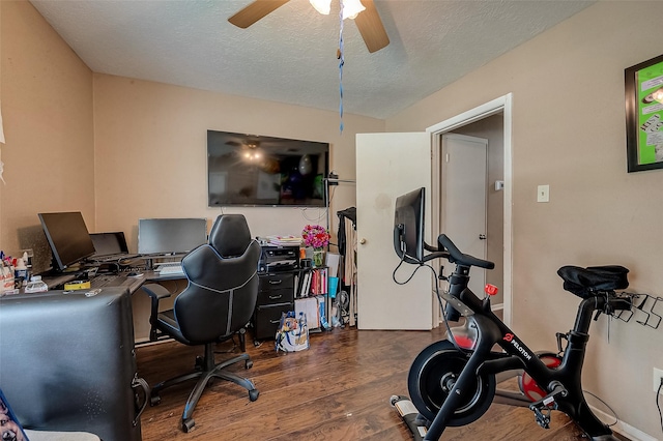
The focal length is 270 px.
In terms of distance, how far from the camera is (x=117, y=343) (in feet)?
3.11

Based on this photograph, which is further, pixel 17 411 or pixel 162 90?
pixel 162 90

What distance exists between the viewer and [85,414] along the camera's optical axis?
3.01 feet

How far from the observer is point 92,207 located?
2.32m

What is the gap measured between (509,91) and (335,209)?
6.56 feet

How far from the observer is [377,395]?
1747 mm

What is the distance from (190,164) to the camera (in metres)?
2.66

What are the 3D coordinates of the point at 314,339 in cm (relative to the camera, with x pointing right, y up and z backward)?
(-16, -112, -257)

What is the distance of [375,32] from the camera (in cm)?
152

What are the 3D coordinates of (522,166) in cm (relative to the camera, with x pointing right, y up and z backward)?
(140, 40, -199)

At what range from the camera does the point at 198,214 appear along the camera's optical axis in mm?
2703

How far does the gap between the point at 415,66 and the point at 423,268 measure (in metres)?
1.89

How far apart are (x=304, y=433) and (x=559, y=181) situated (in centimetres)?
217

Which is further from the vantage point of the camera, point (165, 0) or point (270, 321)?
point (270, 321)

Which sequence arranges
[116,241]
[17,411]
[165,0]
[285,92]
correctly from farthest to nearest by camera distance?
[285,92] > [116,241] > [165,0] > [17,411]

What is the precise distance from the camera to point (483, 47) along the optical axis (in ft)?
6.64

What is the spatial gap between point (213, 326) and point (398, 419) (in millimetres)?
1195

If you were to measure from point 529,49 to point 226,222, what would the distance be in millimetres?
2413

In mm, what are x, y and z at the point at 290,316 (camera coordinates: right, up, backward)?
(-372, -872, -2465)

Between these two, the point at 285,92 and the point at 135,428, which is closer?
the point at 135,428

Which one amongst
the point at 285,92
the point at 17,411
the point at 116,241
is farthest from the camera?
the point at 285,92

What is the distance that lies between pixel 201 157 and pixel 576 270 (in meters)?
3.01

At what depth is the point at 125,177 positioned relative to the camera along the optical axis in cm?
245
